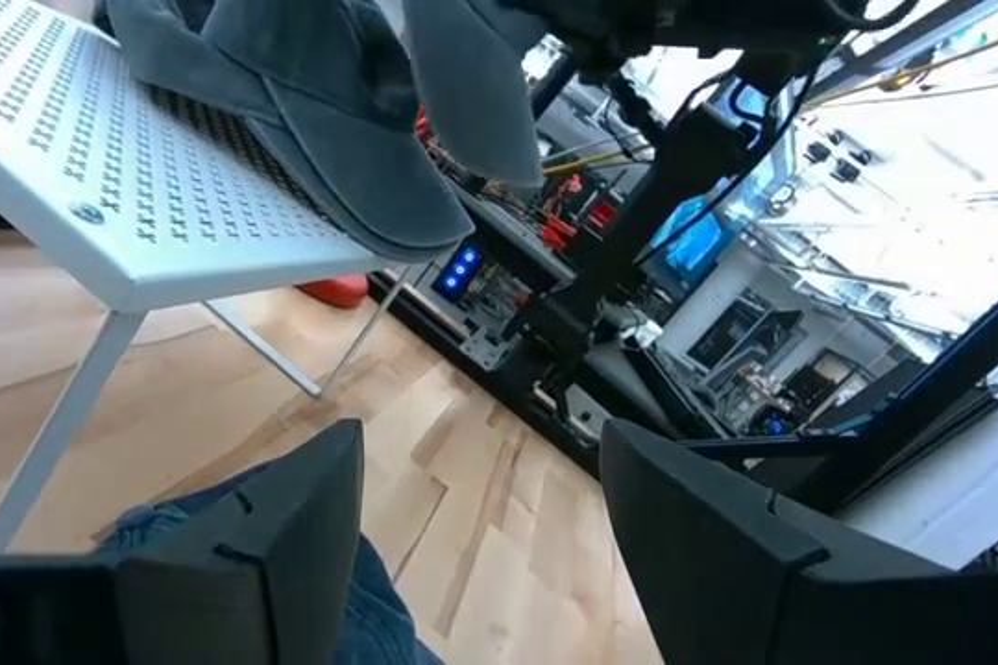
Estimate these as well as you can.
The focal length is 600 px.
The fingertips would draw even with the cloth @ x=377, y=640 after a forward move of 10.4 cm.
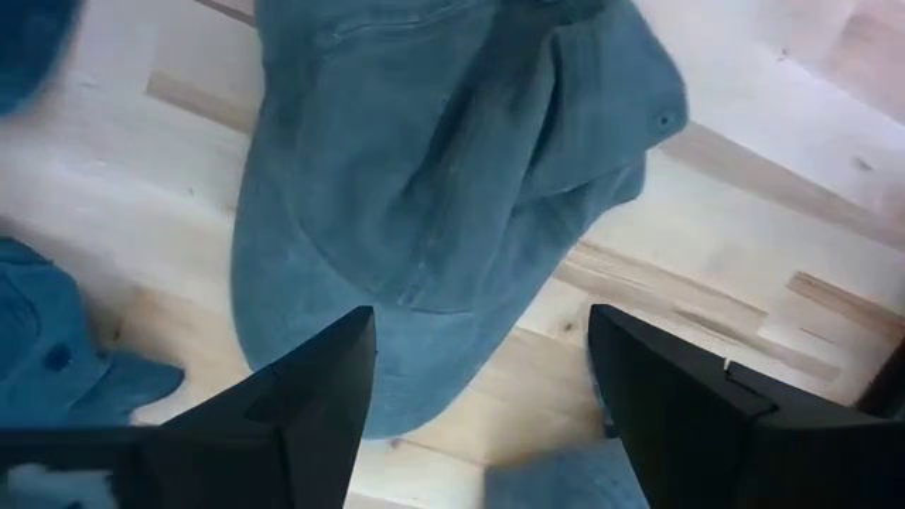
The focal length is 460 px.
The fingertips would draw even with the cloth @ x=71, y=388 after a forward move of 6.2 cm.
